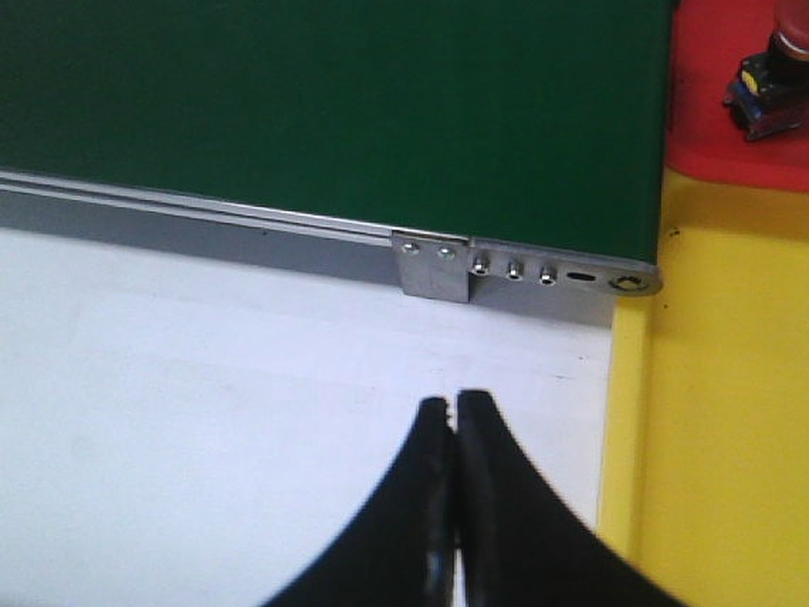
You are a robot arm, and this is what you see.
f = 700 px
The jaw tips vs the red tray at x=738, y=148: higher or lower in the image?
lower
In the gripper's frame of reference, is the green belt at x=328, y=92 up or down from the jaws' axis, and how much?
up by 30 millimeters
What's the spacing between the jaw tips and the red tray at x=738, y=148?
314 millimeters
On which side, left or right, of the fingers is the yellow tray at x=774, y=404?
right
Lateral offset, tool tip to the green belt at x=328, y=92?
left by 60 millimeters
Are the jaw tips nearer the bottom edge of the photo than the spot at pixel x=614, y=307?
yes
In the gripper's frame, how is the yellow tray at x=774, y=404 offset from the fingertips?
right by 144 millimeters, down by 104 millimeters and forward by 181 millimeters
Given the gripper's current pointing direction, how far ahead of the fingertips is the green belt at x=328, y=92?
226 millimeters
